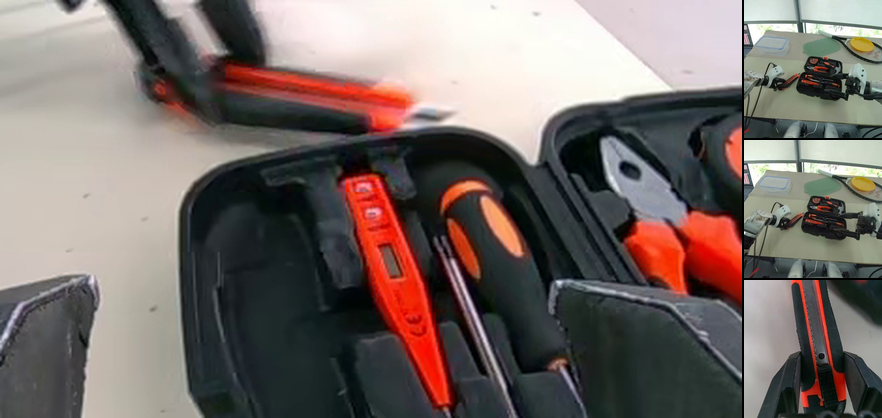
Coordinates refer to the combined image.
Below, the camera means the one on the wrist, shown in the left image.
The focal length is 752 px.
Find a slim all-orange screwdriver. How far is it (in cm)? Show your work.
Position in the image: (388, 273)
Edges: (374, 299), (425, 285)
Apparent size = sqrt((425 - 374)^2 + (299 - 285)^2) = 53 px
Real size: about 1.9 cm
Distance from the camera = focal length * real size / apparent size = 752 * 1.9 / 53 = 27.0 cm
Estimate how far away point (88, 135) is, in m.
0.350
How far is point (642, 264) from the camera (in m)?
0.269
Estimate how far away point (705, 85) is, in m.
0.377
